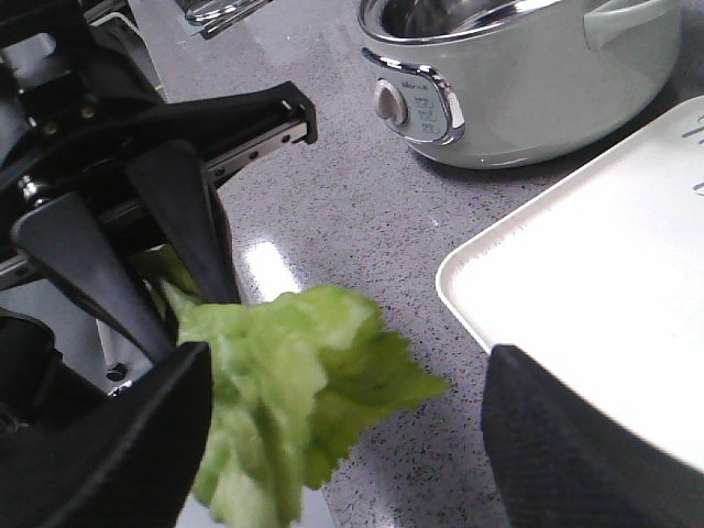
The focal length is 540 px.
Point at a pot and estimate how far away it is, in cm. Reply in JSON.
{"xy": [490, 83], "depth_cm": 38.0}
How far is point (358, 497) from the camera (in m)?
0.322
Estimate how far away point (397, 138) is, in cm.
56.8
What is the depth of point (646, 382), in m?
0.302
